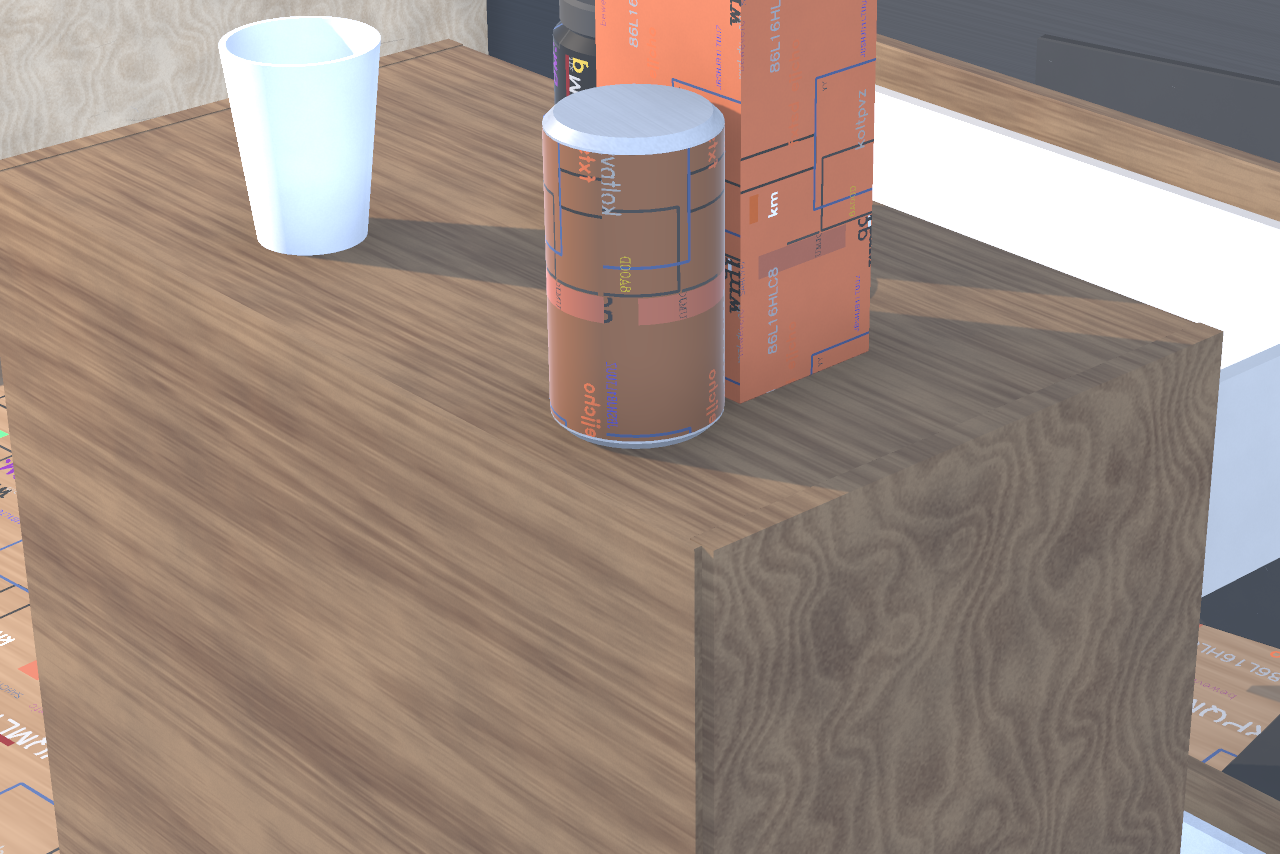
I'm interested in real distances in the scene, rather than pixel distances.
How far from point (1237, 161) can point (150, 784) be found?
0.60 metres

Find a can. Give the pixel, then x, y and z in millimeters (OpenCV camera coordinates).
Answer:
[635, 264], at (-2, -58, 1029)

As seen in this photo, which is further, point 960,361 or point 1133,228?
point 1133,228

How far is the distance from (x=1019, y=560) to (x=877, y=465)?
0.10 m

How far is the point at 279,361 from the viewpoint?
1.17m

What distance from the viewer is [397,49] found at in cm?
263.2

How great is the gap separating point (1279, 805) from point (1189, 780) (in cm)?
4.9

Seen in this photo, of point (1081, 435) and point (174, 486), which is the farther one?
point (174, 486)

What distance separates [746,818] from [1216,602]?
644mm

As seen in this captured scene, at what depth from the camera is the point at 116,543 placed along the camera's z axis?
134.0 centimetres

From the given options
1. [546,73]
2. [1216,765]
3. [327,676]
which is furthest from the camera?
[546,73]

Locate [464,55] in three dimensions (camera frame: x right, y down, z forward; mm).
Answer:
(-90, -191, 1479)

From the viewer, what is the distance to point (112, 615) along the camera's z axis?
1366mm

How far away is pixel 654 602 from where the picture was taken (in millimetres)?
1022

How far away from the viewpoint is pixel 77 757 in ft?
4.75

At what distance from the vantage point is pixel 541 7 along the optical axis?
2.65 meters

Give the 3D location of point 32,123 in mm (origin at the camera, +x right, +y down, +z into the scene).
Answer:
(-497, -248, 2353)

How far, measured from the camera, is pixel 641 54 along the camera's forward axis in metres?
1.08
